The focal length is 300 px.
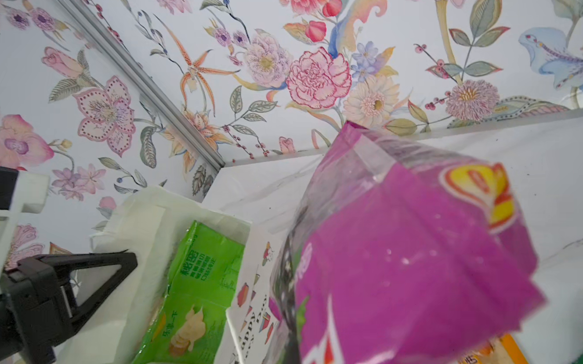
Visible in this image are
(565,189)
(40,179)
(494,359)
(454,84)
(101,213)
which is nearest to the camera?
(40,179)

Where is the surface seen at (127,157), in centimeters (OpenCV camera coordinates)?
(-41.1, -5.8, 77.4)

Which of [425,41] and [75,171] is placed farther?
[75,171]

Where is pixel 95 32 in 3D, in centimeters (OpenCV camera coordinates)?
(-45.0, -32.5, 71.4)

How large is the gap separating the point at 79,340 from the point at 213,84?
1.949 ft

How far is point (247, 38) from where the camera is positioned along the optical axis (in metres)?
0.63

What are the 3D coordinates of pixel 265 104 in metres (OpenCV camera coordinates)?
(-0.063, -0.182, 0.745)

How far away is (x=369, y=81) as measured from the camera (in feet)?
1.98

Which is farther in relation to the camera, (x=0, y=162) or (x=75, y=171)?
(x=75, y=171)

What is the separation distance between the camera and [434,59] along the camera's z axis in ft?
1.73

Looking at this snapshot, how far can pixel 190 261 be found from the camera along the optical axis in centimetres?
38.9

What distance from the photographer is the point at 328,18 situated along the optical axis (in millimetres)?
541

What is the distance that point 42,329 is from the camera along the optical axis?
23.3 cm

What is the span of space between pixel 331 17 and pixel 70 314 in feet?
1.78

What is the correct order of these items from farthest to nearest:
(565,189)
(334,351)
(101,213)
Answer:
(101,213), (565,189), (334,351)

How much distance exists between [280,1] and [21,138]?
0.57 m

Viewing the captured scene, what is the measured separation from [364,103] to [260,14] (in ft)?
0.89

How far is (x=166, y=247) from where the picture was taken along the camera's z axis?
1.166 feet

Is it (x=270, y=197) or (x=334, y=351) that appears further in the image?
(x=270, y=197)

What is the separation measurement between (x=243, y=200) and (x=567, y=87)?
70.5 centimetres

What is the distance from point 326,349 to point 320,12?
0.57 metres

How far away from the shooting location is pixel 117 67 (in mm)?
767

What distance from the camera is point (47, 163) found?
2.122ft
